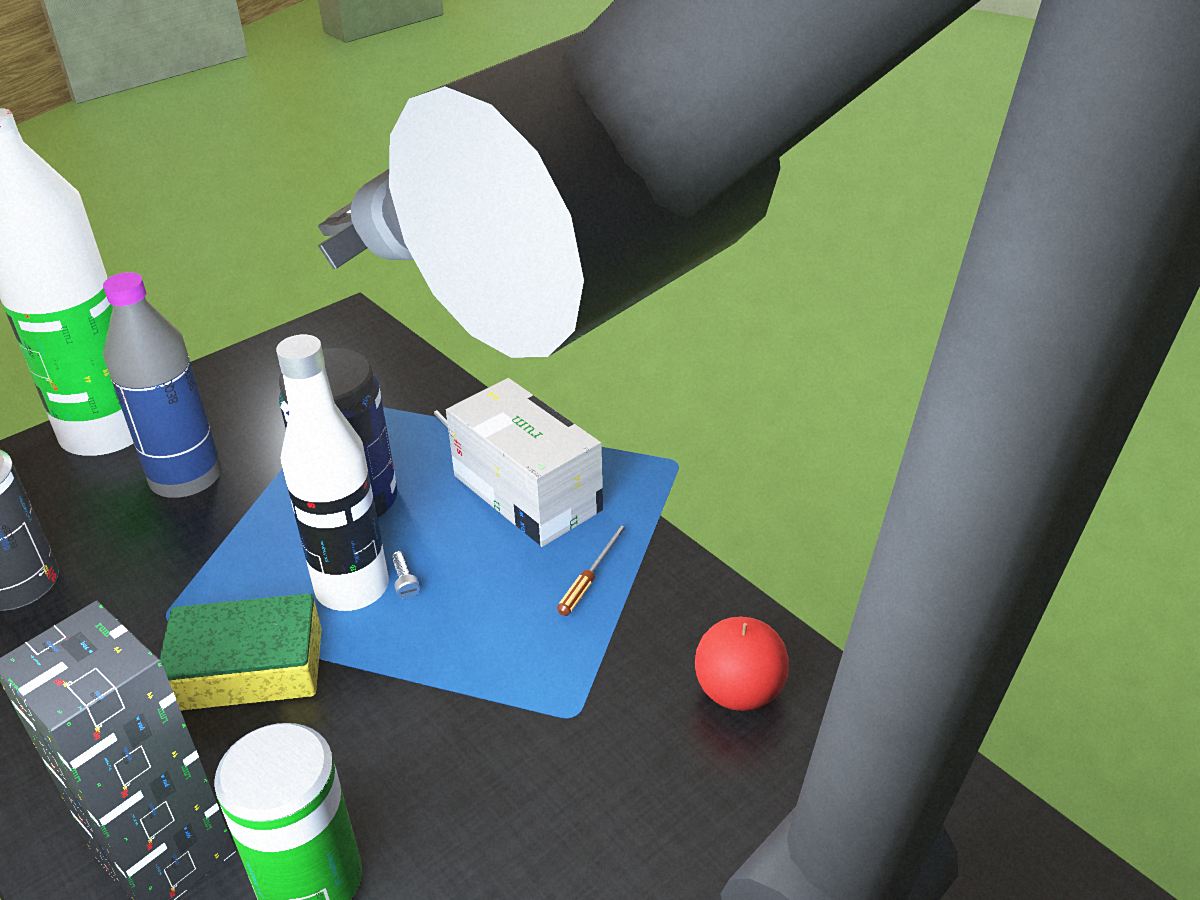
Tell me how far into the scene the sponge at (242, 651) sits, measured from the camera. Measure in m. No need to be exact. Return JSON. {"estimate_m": 0.83}
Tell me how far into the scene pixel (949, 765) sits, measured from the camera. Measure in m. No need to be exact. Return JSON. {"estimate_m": 0.49}
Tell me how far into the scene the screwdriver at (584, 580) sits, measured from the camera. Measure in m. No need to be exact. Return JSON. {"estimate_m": 0.92}
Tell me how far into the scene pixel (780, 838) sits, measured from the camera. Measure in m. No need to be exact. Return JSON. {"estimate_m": 0.62}
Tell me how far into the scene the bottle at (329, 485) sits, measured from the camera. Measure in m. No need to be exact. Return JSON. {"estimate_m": 0.84}
